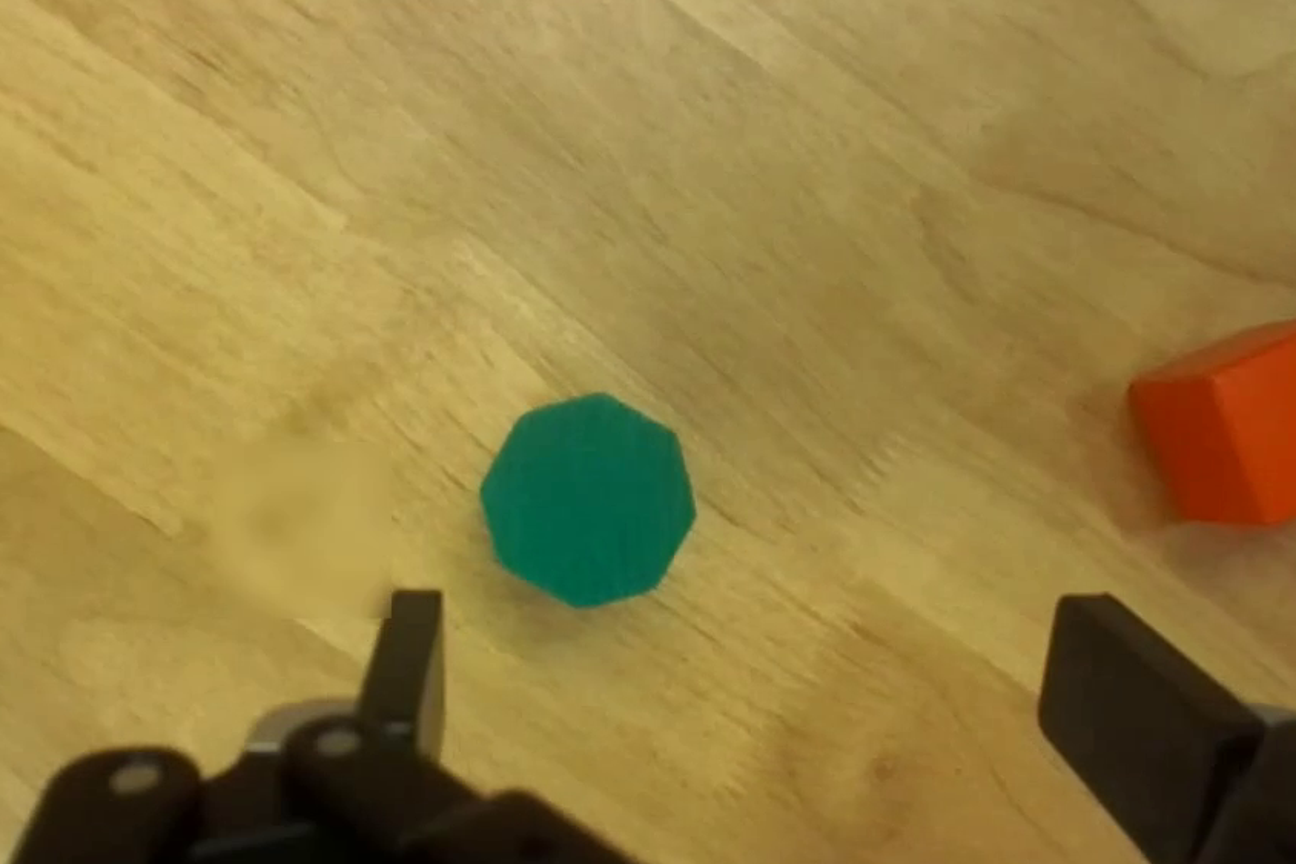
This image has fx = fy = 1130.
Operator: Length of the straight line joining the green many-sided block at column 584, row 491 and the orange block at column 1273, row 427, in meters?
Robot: 0.133 meters
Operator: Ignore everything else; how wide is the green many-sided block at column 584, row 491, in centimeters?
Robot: 3.6 centimeters
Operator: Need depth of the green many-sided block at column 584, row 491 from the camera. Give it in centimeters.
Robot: 20.2 centimeters
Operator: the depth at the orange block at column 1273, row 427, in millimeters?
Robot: 215 millimeters
